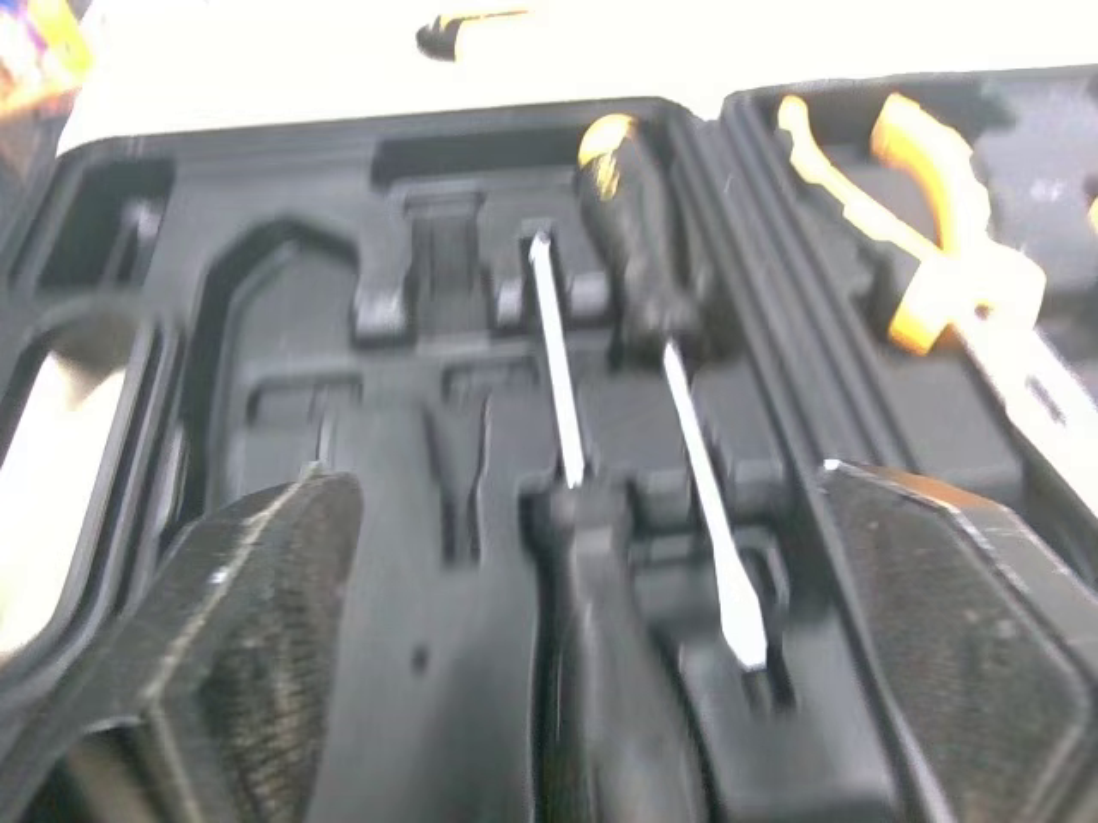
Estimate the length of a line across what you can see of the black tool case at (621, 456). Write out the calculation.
Real size ≈ 19.1 cm
Endpoints: (105, 456), (1026, 456)
Size in pixels = 1026 − 105 = 921 px
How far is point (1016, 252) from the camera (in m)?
0.170
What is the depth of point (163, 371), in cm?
15.1
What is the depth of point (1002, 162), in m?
0.188
